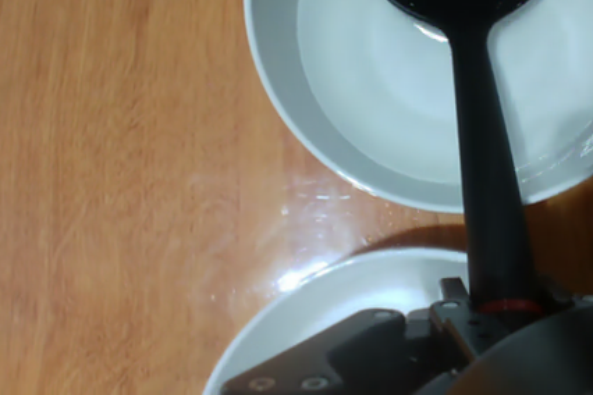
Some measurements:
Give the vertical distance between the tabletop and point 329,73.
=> Around 3.1 cm.
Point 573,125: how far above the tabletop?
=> Around 2.6 cm.
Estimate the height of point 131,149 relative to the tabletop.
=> Around 0.0 cm.
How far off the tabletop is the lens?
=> Around 32.8 cm.
